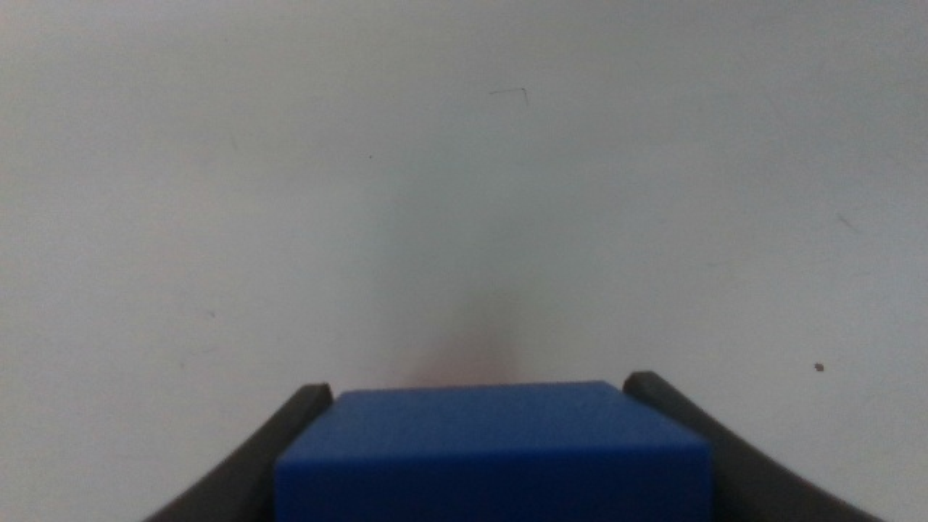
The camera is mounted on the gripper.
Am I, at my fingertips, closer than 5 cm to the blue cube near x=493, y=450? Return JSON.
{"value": true}
